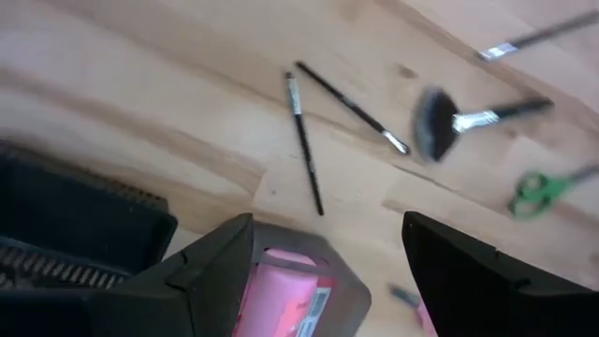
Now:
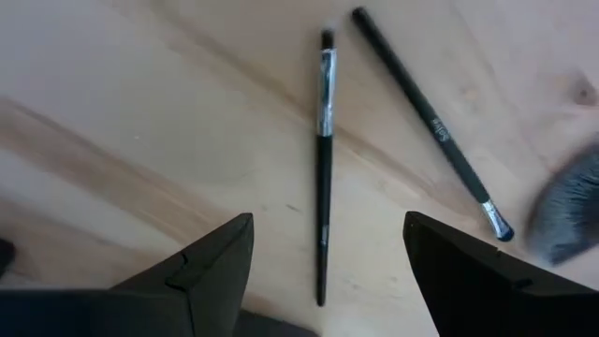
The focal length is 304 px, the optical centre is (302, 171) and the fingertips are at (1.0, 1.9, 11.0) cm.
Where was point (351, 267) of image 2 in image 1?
[331, 185]
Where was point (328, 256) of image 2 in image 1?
[317, 180]
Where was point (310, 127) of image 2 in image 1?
[289, 113]
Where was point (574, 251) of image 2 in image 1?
[444, 148]
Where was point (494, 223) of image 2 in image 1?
[398, 145]
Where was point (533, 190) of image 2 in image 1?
[407, 122]
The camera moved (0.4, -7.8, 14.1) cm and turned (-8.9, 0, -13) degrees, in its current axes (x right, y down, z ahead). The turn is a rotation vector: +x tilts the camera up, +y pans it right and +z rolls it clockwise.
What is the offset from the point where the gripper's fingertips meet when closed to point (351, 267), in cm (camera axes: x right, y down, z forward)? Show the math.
Match in image 1: (331, 185)
Lens distortion: small
Without the rotation = (331, 185) rotated by (8.9, 0, 13) degrees = (333, 144)
Parallax in y = 144 - 267 = -123 px
Pixels from centre = 144 - 171 = -27 px
Depth = (focal length * move down - pixels from centre * move ahead) / parallax = (304 * (-7.8) - (-27) * 14.1) / (-123) = (-2371.2 - (-380.7)) / (-123) = -1990.5 / (-123) = 16.2 cm
Right of the camera = (x - centre x) * depth / focal length = (351 - 302) * 16.2 / 304 = 2.6 cm
Down from the camera = (y - centre y) * depth / focal length = (267 - 171) * 16.2 / 304 = 5.1 cm
From the fingertips = (right, down, depth) - fingertips = (2.6, 5.1, 16.2) - (1.0, 1.9, 11.0) = (1.6, 3.2, 5.2) cm
If I closed now, would that point be between the fingertips? no
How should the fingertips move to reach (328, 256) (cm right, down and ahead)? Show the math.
Match in image 1: (317, 180)
Lens distortion: small
Without the rotation = (317, 180) rotated by (8.9, 0, 13) degrees = (320, 136)
Parallax in y = 136 - 256 = -120 px
Pixels from centre = 136 - 171 = -35 px
Depth = (focal length * move down - pixels from centre * move ahead) / parallax = (304 * (-7.8) - (-35) * 14.1) / (-120) = (-2371.2 - (-493.5)) / (-120) = -1877.7 / (-120) = 15.6 cm
Right of the camera = (x - centre x) * depth / focal length = (328 - 302) * 15.6 / 304 = 1.3 cm
Down from the camera = (y - centre y) * depth / focal length = (256 - 171) * 15.6 / 304 = 4.4 cm
From the fingertips = (right, down, depth) - fingertips = (1.3, 4.4, 15.6) - (1.0, 1.9, 11.0) = (0.3, 2.5, 4.6) cm
If I closed now, would that point be between the fingertips? no
